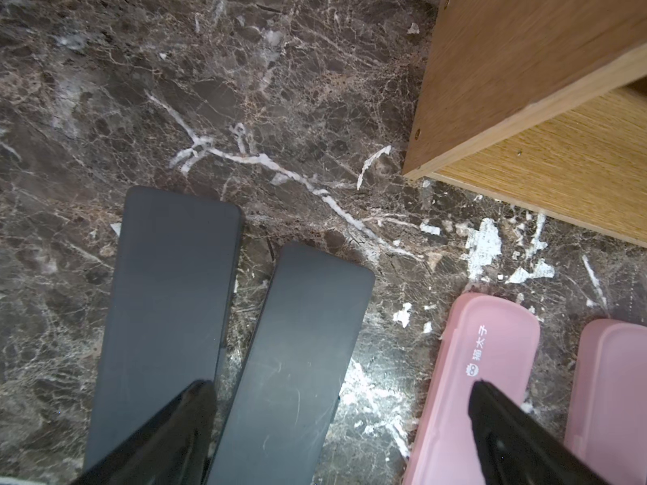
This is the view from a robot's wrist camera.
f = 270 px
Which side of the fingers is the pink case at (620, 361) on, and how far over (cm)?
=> 24.0 right
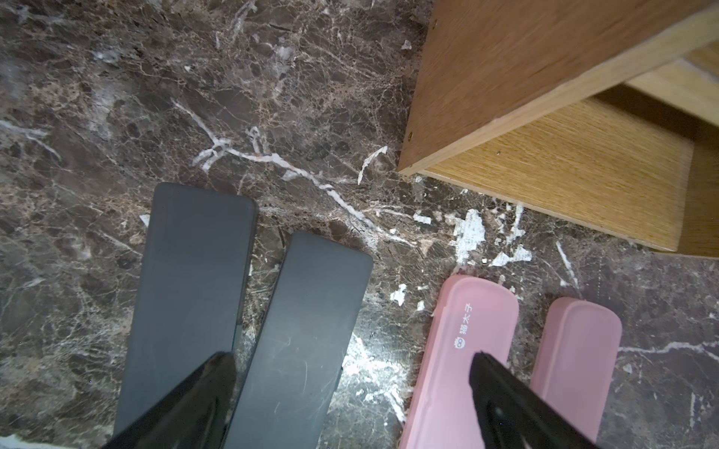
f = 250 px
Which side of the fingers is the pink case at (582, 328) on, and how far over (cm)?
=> 22.7 right
